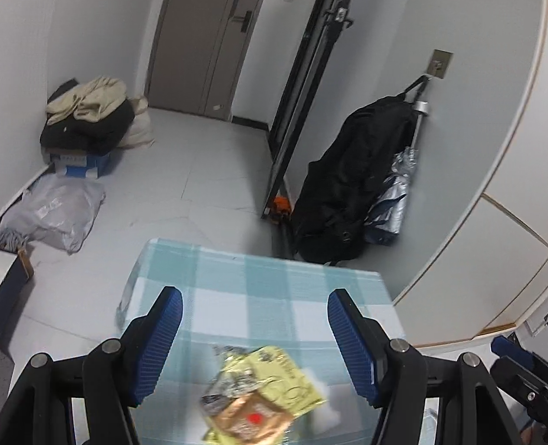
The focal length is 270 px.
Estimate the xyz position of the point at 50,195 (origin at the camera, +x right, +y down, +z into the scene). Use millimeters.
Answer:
(-819, -107, 728)

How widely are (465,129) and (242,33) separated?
6.915ft

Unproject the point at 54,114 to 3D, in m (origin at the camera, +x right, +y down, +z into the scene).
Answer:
(-0.914, -0.468, 0.770)

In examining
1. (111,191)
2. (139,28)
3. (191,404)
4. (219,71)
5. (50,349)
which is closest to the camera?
(191,404)

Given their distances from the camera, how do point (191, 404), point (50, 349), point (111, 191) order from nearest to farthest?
1. point (191, 404)
2. point (50, 349)
3. point (111, 191)

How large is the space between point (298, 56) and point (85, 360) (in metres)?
2.20

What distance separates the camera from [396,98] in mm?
554

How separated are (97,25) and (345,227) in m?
1.60

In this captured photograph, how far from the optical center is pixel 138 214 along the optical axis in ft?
3.32

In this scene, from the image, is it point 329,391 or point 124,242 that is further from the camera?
point 124,242

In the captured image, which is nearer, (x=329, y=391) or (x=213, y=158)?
(x=329, y=391)

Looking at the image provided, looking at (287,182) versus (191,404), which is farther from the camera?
(287,182)

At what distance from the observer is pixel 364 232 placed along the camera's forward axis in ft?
1.88

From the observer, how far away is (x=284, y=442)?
0.22 m

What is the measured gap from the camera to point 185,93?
210.5 cm

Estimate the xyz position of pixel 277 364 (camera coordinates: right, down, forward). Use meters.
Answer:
(0.006, 0.166, 0.281)

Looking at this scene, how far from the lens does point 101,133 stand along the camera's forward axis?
0.86 meters

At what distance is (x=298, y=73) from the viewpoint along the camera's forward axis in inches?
72.36

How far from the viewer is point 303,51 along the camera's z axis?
177.4cm

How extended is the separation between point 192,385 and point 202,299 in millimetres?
123

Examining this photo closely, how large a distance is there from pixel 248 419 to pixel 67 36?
4.853 feet

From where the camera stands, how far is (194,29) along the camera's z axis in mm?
1750

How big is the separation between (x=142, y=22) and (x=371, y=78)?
1.92 metres
